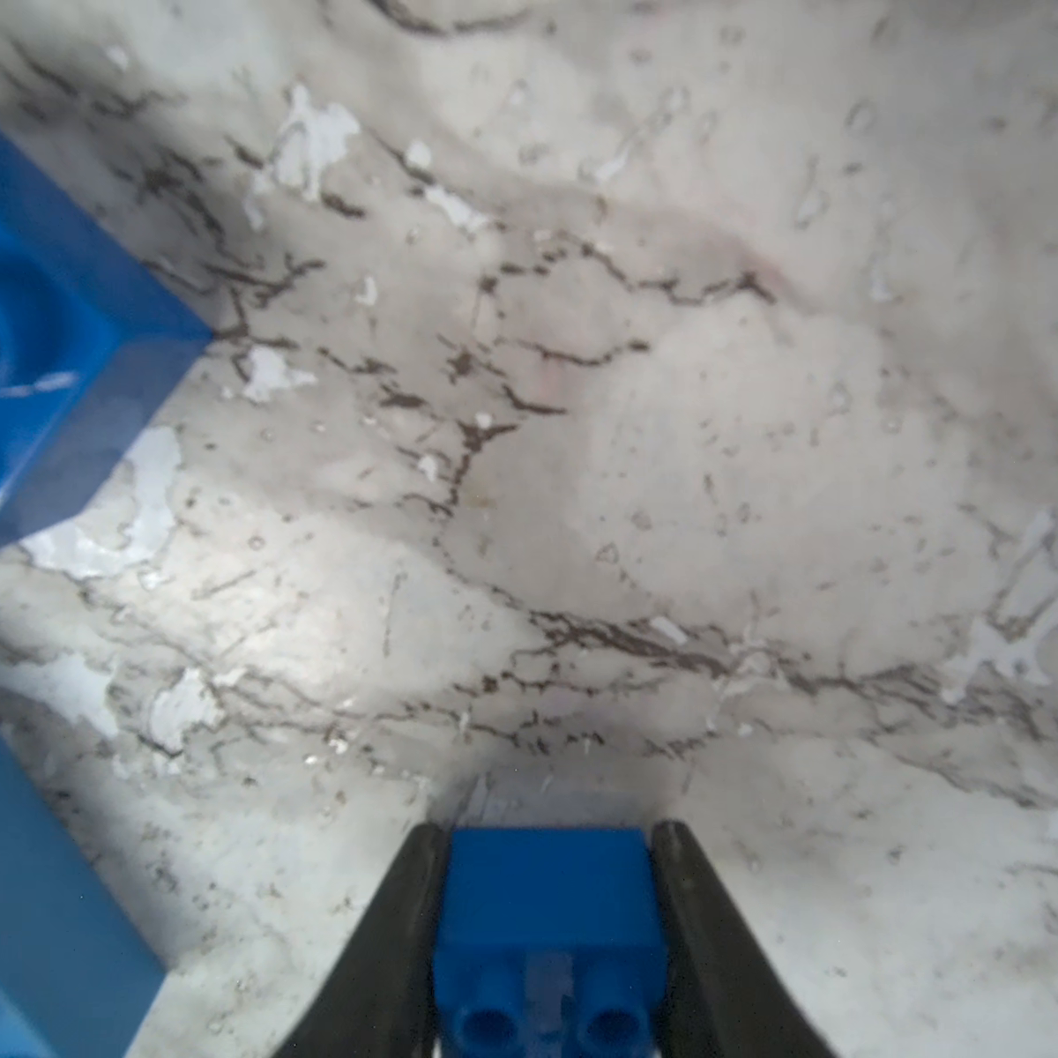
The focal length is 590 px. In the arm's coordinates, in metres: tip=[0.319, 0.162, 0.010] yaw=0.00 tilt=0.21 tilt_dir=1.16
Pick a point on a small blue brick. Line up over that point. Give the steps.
Small blue brick: pixel (550, 942)
Spot straight below the gripper: (538, 864)
Error right in the image: about 0.000 m
Error up in the image: about 0.004 m
Image right, in the arm's axes = (cos(yaw), sin(yaw)) = (cos(0.00), sin(0.00)) = (1.000, 0.000)
Image up, in the arm's axes = (-sin(yaw), cos(yaw)) = (0.000, 1.000)
Move = error right * image right + error up * image up = 0.000 * (1.000, 0.000) + 0.004 * (0.000, 1.000) = (0.000, 0.004) m
Target = tip + move = (0.319, 0.162) + (0.000, 0.004) = (0.319, 0.166) m
Distance to move = sqrt(0.000^2 + 0.004^2) = 0.004 m
Lined up already (within 0.02 m)? 0.004 < 0.02, so yes
